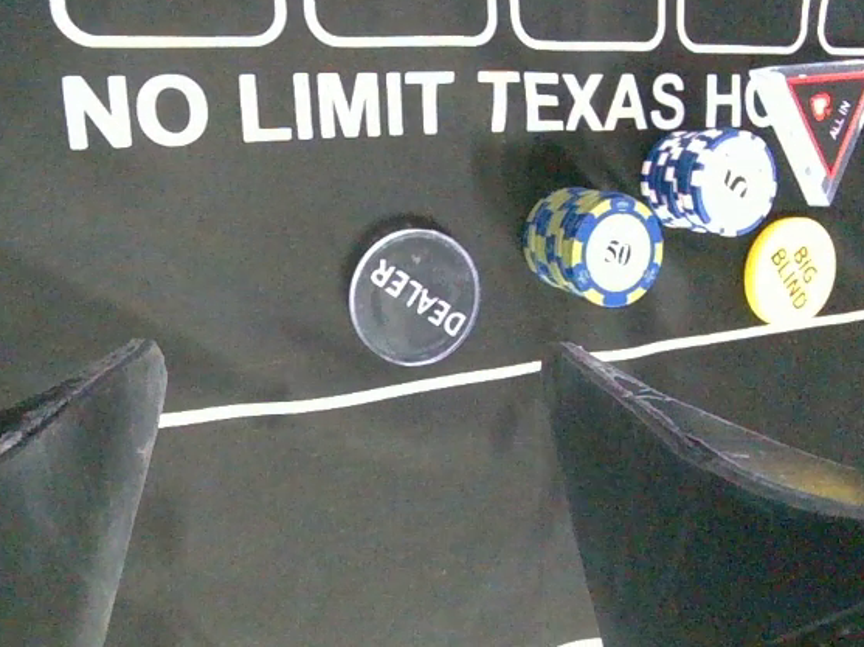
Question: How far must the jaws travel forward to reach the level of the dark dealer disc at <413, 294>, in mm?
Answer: Close to 71 mm.

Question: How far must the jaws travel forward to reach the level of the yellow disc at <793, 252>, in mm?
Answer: Close to 117 mm.

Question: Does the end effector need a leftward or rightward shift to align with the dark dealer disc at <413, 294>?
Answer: Right!

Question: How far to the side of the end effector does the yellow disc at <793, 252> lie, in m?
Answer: From here, 0.201 m right.

